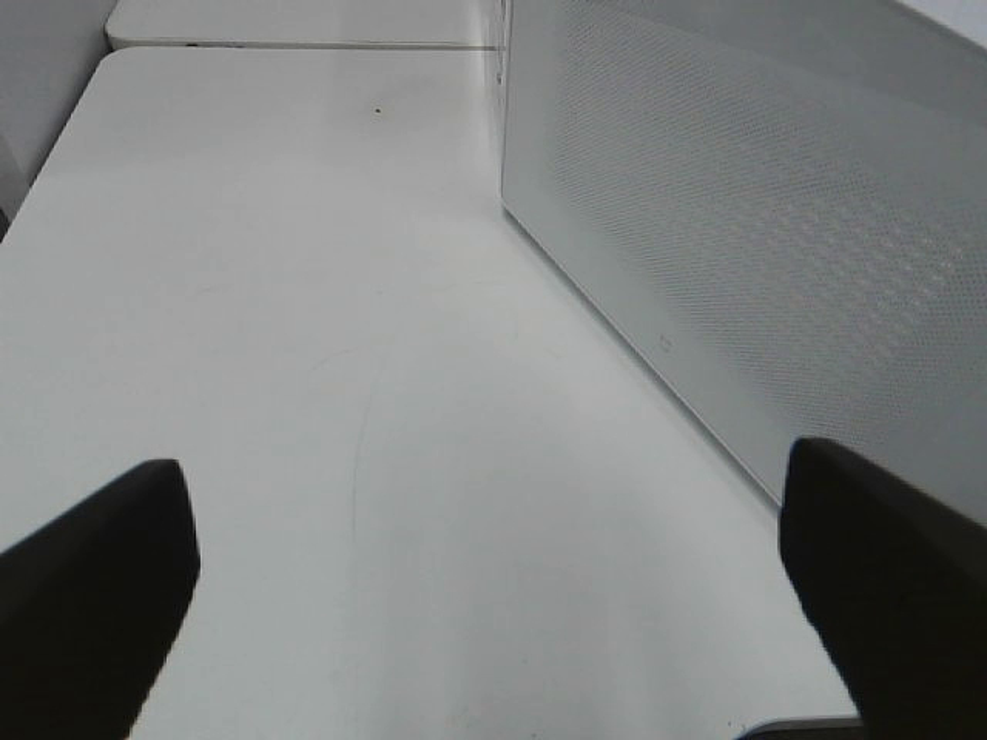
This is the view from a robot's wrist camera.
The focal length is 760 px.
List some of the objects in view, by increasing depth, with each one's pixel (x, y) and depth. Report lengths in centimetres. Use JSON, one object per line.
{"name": "gray metal panel", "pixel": [778, 204], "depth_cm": 31.7}
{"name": "gray metal panel", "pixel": [50, 50], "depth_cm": 60.2}

